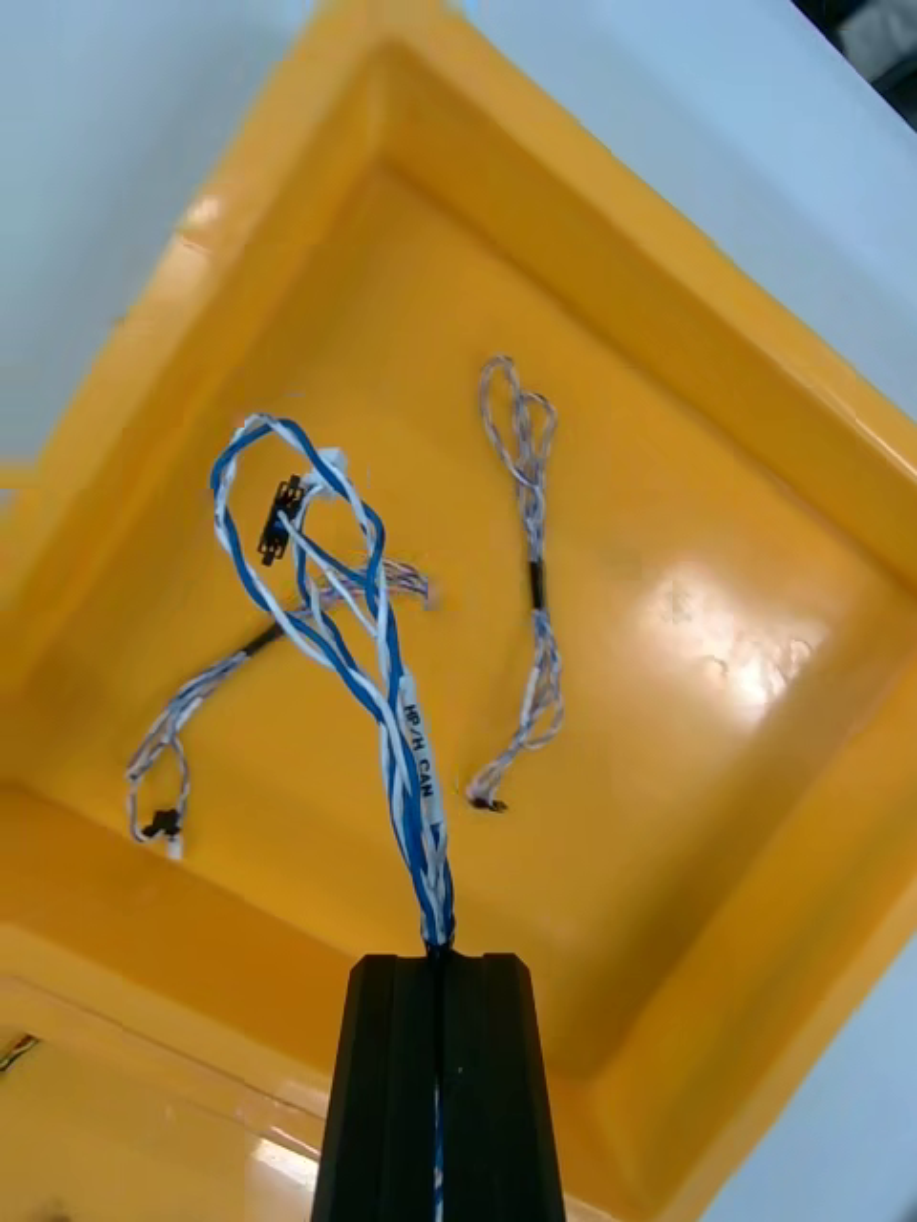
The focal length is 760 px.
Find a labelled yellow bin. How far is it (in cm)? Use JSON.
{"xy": [726, 812], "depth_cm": 33.2}
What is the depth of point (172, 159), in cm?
25.9
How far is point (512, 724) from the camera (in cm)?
31.0
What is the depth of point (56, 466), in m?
0.209
